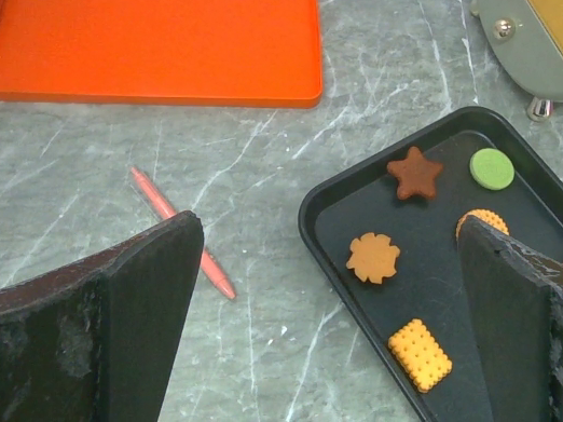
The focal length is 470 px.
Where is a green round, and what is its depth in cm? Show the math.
Position in the image: (490, 163)
Opposite edges: (475, 152), (507, 185)
Span in the image = √((507 - 475)² + (185 - 152)²) = 46 px
Physical span ≈ 4.3 cm
Depth = focal length · physical span / span in the image = 470 · 4.3 / 46 = 43.9 cm
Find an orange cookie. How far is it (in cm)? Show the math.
Position in the image: (375, 254)
Opposite edges: (369, 280), (377, 234)
Span in the image = √((377 - 369)² + (280 - 234)²) = 47 px
Physical span ≈ 3.9 cm
Depth = focal length · physical span / span in the image = 470 · 3.9 / 47 = 39.0 cm
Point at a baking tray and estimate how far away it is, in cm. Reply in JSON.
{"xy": [127, 23], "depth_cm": 47.7}
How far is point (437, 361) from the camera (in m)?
0.361
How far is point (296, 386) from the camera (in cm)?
34.6
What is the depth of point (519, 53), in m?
0.479
